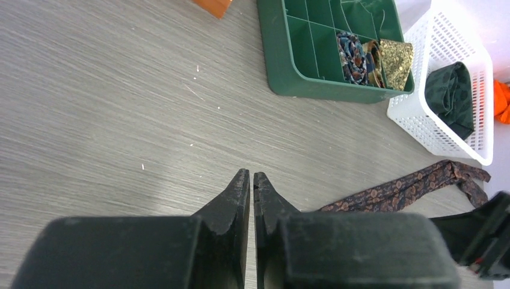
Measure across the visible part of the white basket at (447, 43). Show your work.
Real size ≈ 35.4 cm
Edges: (435, 154), (465, 17)
Apparent size = √((465 - 435)² + (154 - 17)²) = 140 px
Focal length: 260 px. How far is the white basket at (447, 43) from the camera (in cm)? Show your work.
Distance = focal length × real size / apparent size = 260 × 35.4 / 140 = 65.7 cm
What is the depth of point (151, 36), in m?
0.367
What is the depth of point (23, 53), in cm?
29.1
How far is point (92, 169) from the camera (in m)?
0.300
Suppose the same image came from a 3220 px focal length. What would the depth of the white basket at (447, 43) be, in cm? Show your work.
Distance = focal length × real size / apparent size = 3220 × 35.4 / 140 = 814.2 cm
